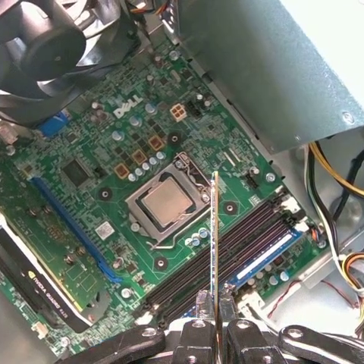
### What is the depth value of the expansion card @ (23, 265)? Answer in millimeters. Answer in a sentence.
I'd estimate 188 mm.

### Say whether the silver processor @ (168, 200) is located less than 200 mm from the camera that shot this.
Nope.

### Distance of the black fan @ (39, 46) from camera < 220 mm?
Yep.

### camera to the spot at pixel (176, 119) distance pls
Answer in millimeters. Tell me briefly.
Around 249 mm.

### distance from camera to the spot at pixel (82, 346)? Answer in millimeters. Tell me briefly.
258 mm or so.

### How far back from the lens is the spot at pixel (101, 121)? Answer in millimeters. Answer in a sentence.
It's 259 mm away.

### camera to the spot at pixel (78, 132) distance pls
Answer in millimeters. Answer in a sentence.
Its depth is about 260 mm.

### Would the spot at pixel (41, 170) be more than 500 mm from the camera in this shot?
Nope.

